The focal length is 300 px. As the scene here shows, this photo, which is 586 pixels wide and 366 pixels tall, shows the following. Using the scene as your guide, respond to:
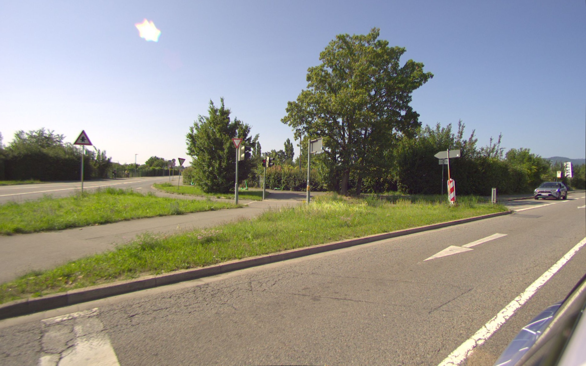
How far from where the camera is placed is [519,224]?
35.4 ft

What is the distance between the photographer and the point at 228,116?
25498mm

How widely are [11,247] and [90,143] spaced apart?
10801 mm

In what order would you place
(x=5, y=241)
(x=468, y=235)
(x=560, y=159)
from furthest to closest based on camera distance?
(x=560, y=159), (x=468, y=235), (x=5, y=241)

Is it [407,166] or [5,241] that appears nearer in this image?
[5,241]

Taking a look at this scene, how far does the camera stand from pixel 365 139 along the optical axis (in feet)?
73.7

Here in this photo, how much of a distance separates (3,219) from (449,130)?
3065 cm

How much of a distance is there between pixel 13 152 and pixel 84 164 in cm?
846

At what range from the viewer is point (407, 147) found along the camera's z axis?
30.3 m

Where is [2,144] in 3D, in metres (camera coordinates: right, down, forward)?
(-35.25, -4.20, 37.27)

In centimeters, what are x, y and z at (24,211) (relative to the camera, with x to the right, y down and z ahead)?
(-848, 98, 972)

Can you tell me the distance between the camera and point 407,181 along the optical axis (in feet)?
92.5

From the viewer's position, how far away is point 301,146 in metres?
22.5

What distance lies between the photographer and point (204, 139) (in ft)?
76.3

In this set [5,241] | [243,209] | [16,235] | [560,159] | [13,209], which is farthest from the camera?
[560,159]

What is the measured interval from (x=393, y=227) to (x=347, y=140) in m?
15.4

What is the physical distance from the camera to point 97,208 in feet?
35.2

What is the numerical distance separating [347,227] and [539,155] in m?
48.4

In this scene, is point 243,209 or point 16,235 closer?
point 16,235

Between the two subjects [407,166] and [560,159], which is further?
[560,159]

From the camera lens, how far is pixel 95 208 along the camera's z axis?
10767 mm

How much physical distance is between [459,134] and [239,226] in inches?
1108

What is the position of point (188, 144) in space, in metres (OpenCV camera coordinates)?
(-8.58, -2.86, 25.80)
